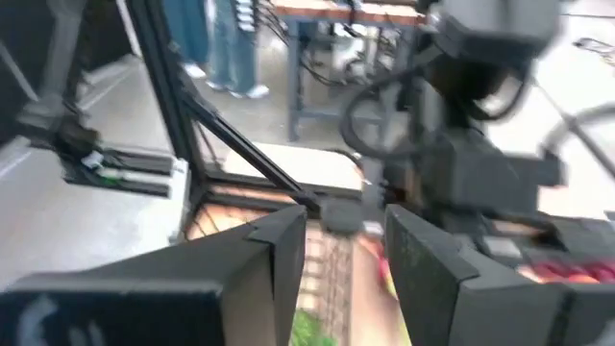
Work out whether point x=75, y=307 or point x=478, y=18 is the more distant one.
Point x=478, y=18
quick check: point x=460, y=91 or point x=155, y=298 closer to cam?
Point x=155, y=298
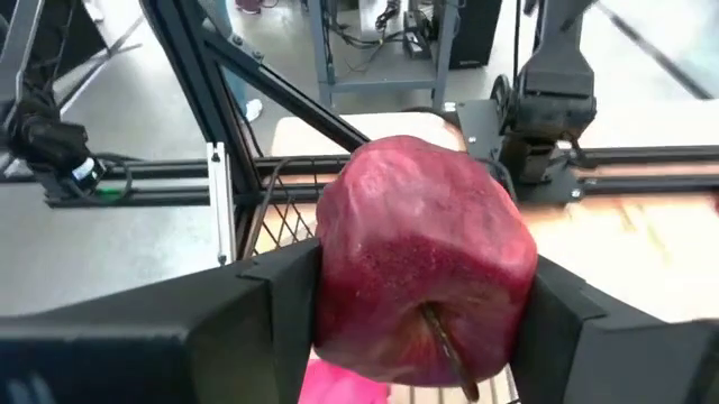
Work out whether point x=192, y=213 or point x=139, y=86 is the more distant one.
Point x=139, y=86
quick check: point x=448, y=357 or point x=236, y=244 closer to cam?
Point x=448, y=357
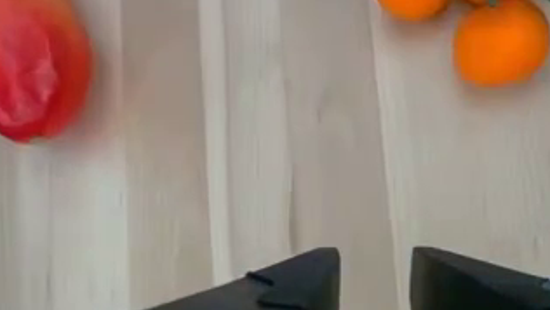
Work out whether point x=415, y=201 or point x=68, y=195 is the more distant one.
Point x=68, y=195
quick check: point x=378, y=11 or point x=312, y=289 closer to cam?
Point x=312, y=289
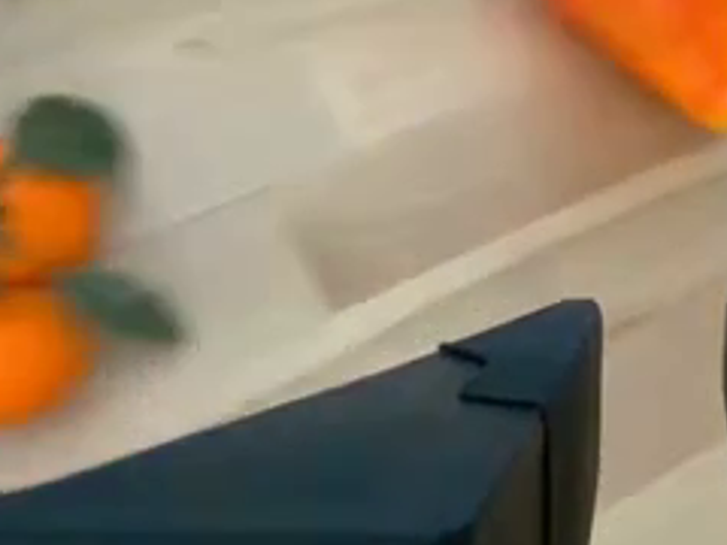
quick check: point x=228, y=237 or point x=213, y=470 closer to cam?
Point x=213, y=470
